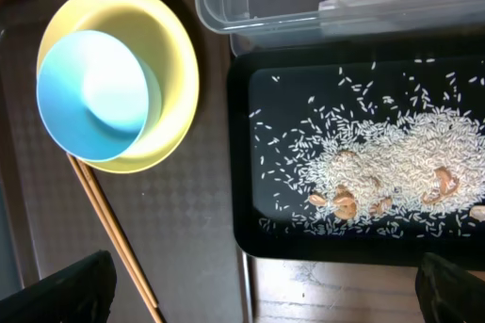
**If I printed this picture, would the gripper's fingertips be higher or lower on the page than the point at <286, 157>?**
lower

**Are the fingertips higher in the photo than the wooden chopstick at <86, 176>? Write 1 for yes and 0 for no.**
0

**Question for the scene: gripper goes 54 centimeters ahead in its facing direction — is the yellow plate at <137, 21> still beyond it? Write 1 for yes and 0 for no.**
0

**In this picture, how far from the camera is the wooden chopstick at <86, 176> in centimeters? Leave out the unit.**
34.8

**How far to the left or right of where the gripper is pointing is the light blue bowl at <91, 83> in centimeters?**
18.8 left

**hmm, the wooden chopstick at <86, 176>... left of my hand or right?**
left

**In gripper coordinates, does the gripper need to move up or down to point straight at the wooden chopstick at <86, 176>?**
down

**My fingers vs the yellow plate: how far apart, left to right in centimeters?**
12.8 left

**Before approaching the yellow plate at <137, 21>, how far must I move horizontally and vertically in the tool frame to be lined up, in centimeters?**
12.8 left; 7.8 up

